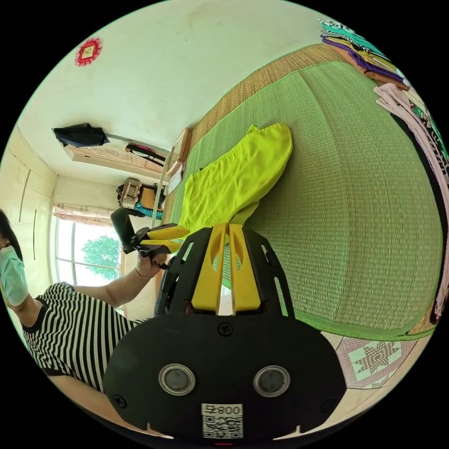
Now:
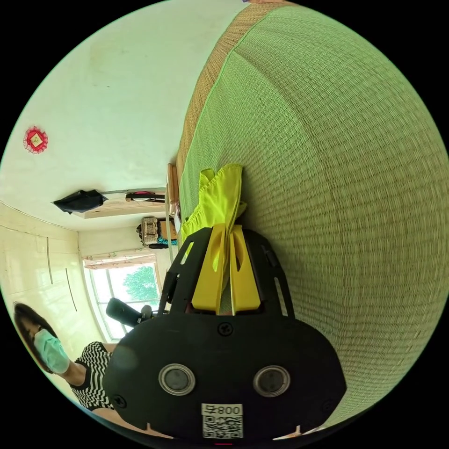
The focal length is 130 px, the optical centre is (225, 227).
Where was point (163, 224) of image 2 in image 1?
[146, 191]
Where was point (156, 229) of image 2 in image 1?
[138, 193]
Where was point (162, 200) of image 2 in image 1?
[160, 162]
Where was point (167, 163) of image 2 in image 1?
[185, 127]
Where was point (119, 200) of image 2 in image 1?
[115, 149]
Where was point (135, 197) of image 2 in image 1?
[135, 150]
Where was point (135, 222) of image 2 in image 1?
[118, 181]
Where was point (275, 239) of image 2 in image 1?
[305, 155]
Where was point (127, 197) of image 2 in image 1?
[128, 147]
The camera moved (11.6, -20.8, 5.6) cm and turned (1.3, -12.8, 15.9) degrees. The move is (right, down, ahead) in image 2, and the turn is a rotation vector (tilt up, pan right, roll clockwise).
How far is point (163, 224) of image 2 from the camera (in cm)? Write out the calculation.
In image 1: (146, 191)
Lens distortion: too large to triangulate
Depth ~ 247.7 cm
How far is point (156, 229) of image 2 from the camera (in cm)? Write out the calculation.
In image 1: (138, 193)
Lens distortion: too large to triangulate
Depth ~ 230.3 cm
